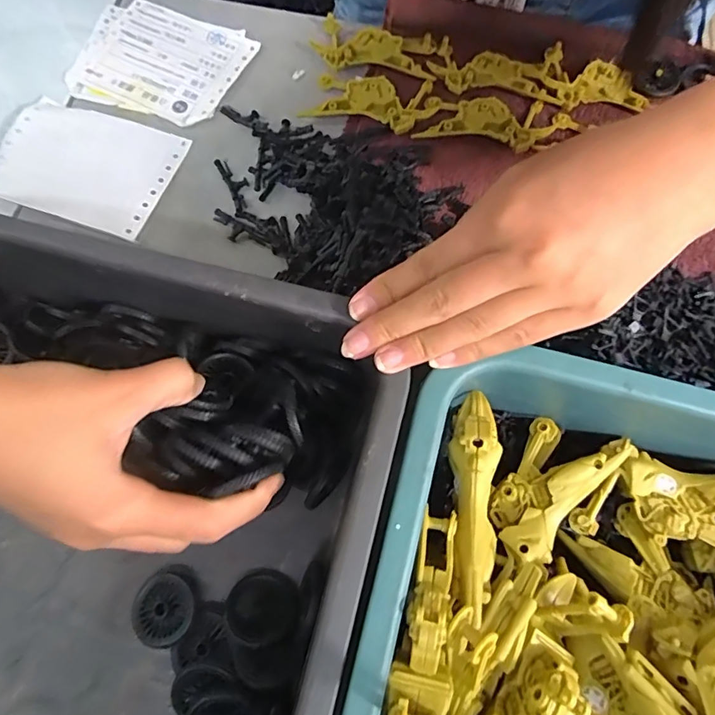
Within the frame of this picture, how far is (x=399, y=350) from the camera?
0.219 metres

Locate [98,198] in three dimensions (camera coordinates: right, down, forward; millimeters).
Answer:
(-191, -117, 357)

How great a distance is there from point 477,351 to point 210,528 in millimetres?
139

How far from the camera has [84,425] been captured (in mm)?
190

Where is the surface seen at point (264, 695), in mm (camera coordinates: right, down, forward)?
(-48, 176, 252)

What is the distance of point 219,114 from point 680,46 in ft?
1.249

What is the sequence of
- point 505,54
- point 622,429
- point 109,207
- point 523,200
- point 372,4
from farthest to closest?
point 372,4 → point 505,54 → point 109,207 → point 622,429 → point 523,200

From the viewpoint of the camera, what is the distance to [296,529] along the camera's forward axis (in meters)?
0.296

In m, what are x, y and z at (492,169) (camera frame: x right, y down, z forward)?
(0.104, -0.144, 0.374)

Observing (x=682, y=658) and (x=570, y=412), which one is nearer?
(x=682, y=658)

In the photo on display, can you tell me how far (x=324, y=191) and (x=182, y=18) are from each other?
0.820 ft

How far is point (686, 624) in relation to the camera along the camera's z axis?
21.7 cm

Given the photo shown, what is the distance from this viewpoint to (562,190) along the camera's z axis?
185 mm

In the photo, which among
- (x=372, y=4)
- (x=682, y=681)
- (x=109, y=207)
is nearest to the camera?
(x=682, y=681)

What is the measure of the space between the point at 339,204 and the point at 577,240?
0.577 ft

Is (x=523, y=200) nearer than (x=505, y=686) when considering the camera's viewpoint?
Yes

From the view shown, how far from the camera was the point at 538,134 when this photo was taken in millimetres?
372

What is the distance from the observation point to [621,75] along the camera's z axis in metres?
0.391

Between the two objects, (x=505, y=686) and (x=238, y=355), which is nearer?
(x=505, y=686)

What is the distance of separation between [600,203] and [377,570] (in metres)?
0.169

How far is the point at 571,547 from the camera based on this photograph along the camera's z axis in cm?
27.7

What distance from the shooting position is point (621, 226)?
181 millimetres

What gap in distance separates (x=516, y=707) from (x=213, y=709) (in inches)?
6.02
